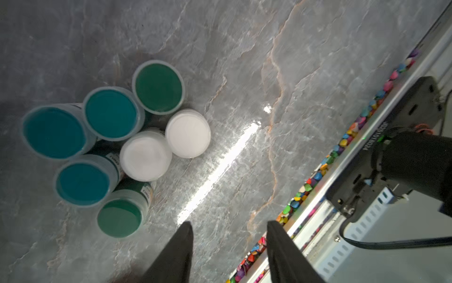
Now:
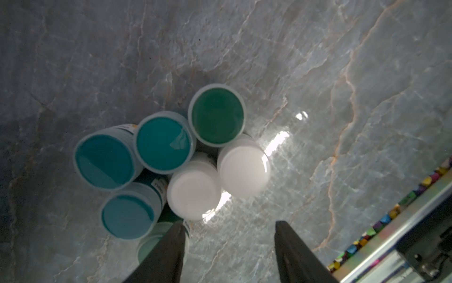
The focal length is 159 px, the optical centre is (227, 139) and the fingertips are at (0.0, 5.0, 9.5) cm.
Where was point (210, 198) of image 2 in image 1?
[160, 161]
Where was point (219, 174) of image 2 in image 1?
[166, 139]
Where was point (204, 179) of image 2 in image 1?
[153, 144]
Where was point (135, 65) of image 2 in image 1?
[81, 48]
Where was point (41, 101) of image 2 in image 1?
out of view
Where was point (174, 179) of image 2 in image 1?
[125, 145]
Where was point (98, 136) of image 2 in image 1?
[45, 109]
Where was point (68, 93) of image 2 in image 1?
[9, 75]
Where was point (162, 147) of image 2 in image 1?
[110, 117]
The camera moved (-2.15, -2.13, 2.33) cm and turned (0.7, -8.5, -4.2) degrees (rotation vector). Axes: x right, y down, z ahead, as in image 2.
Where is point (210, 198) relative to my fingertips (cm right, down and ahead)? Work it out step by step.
Match in image 1: (160, 161)
Lens distortion: small
Without the rotation = (160, 161) rotated by (-0.7, 8.5, 4.2) degrees = (185, 158)
Parallax in y = 158 - 198 = -40 px
Pixels from centre = 158 - 139 = 19 px
Depth = (focal length * move down - pixels from centre * move ahead) / parallax = (159 * (-2.13) - 19 * 2.33) / (-40) = (-338.67 - 44.27) / (-40) = -382.94 / (-40) = 9.6 cm
Right of the camera: about -1.0 cm
Down from the camera: about 3.3 cm
From the fingertips = (right, down, depth) - fingertips = (-1.0, 3.3, 9.6) - (0.0, 5.0, 9.5) = (-1.0, -1.7, 0.1) cm
Between the fingers? maybe
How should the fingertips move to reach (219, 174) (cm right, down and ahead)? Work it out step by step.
Match in image 1: (166, 139)
Lens distortion: small
Without the rotation = (166, 139) rotated by (-0.7, 8.5, 4.2) degrees = (192, 137)
Parallax in y = 137 - 174 = -37 px
Pixels from centre = 137 - 139 = -2 px
Depth = (focal length * move down - pixels from centre * move ahead) / parallax = (159 * (-2.13) - (-2) * 2.33) / (-37) = (-338.67 - (-4.66)) / (-37) = -334.01 / (-37) = 9.0 cm
Right of the camera = (x - centre x) * depth / focal length = (219 - 227) * 9.0 / 159 = -0.5 cm
Down from the camera = (y - centre y) * depth / focal length = (174 - 139) * 9.0 / 159 = 2.0 cm
From the fingertips = (right, down, depth) - fingertips = (-0.5, 2.0, 9.0) - (0.0, 5.0, 9.5) = (-0.5, -3.0, -0.5) cm
Between the fingers? no
